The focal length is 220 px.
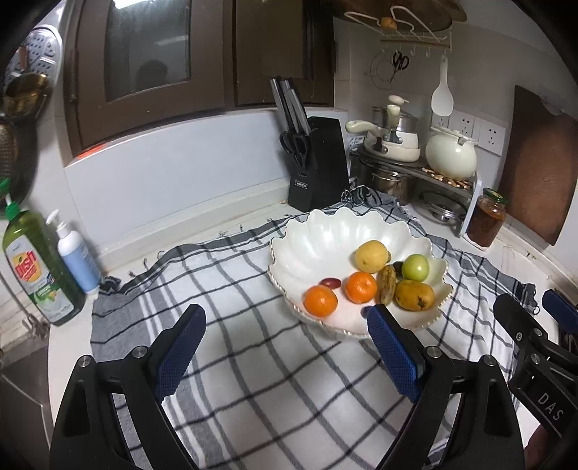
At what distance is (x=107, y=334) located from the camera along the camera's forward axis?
254mm

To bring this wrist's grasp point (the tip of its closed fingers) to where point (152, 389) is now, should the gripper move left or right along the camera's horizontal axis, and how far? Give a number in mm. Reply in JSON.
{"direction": "left", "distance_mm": 43}

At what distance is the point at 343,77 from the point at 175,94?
0.523 metres

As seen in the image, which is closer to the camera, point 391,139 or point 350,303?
point 350,303

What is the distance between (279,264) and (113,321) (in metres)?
0.305

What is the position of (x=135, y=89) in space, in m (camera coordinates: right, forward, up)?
(-0.306, 0.288, 0.316)

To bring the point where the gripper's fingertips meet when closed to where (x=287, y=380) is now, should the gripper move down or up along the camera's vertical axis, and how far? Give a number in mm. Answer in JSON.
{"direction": "down", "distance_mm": 128}

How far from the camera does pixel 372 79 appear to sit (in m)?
0.546

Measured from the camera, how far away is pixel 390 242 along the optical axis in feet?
1.307

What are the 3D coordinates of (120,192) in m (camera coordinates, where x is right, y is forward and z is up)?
(-0.333, 0.346, 0.107)

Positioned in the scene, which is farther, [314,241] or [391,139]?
[391,139]

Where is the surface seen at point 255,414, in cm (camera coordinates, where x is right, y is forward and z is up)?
(-3.5, 19.6, -19.0)

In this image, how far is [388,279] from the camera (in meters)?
0.313

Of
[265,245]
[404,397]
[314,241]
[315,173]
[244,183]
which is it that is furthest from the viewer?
[244,183]

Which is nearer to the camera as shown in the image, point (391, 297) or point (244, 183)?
point (391, 297)

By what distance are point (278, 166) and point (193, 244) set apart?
0.975 feet

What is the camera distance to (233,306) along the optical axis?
325 mm

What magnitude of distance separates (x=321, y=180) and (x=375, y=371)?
42.0 centimetres

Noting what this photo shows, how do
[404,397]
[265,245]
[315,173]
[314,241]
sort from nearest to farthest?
[404,397] → [314,241] → [265,245] → [315,173]

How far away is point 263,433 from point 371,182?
625 millimetres

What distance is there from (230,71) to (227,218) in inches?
14.83

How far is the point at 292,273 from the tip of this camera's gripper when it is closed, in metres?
0.220

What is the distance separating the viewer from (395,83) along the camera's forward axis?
49.7 centimetres

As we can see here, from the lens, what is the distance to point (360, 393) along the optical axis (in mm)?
211

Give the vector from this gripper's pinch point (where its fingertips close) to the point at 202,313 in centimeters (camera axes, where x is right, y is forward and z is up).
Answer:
(-4.2, -2.6, 0.0)

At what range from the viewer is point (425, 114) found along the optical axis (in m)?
0.527

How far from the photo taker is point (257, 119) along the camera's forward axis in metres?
0.456
